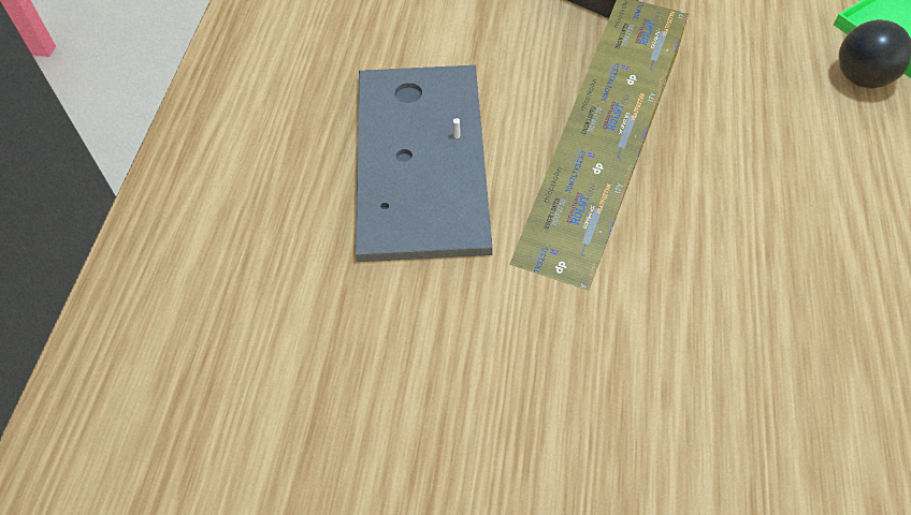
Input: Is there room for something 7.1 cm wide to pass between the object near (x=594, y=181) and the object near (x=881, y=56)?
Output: Yes.
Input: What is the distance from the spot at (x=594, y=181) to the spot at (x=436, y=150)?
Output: About 9.8 cm.
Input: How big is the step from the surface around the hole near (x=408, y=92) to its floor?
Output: About 0.4 cm.
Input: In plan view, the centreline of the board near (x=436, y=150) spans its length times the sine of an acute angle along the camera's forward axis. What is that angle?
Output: About 87 degrees.
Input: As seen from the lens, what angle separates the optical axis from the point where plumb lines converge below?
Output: About 33 degrees.
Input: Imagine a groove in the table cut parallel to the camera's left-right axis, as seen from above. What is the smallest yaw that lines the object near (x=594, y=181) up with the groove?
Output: About 68 degrees.
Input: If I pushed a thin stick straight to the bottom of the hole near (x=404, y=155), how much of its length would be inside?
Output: About 0.4 cm.
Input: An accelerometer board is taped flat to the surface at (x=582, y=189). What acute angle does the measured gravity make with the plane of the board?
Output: About 81 degrees.
